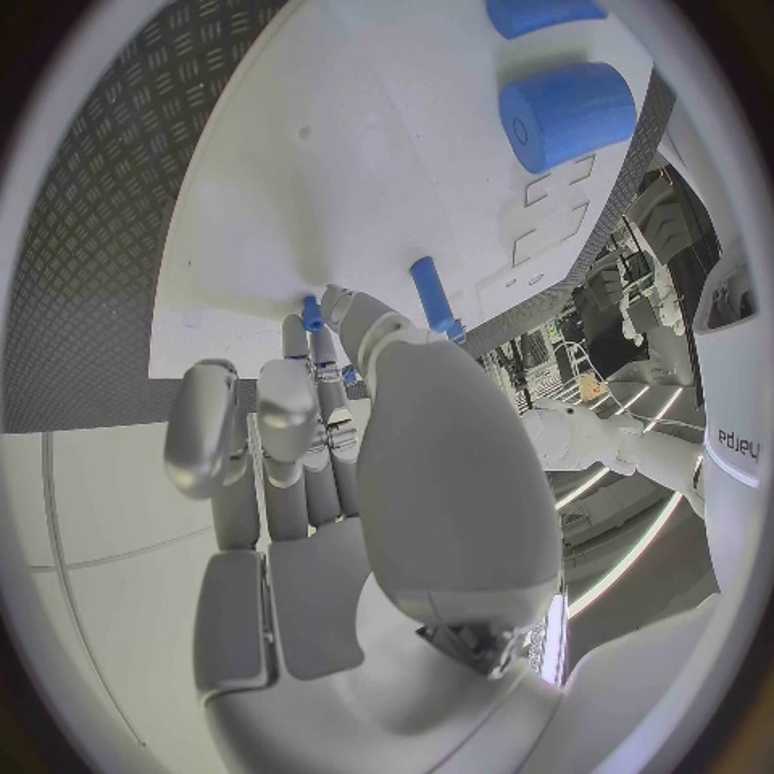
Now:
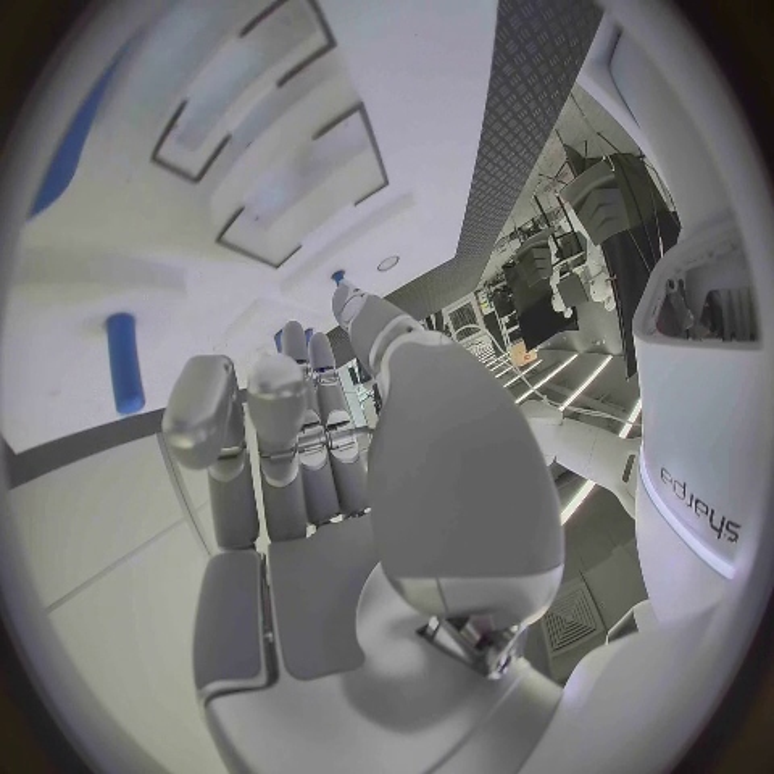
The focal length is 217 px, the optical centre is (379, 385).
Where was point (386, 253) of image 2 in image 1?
[536, 272]
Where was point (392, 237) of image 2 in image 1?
[545, 261]
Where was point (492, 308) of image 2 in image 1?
[560, 337]
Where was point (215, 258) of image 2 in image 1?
[474, 248]
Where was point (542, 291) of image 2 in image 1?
[613, 316]
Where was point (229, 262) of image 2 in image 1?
[477, 253]
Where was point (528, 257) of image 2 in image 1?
[598, 280]
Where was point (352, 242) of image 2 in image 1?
[529, 261]
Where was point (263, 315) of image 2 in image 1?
[454, 304]
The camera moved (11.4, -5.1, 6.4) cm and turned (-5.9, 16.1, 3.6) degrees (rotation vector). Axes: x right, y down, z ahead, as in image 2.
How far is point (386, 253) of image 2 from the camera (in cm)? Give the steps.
Same point in image 1: (536, 272)
Lens distortion: too large to triangulate
Depth by eye ≈ 17.7 cm
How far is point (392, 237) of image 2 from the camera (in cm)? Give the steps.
Same point in image 1: (545, 261)
Lens distortion: too large to triangulate
Depth by eye ≈ 15.9 cm
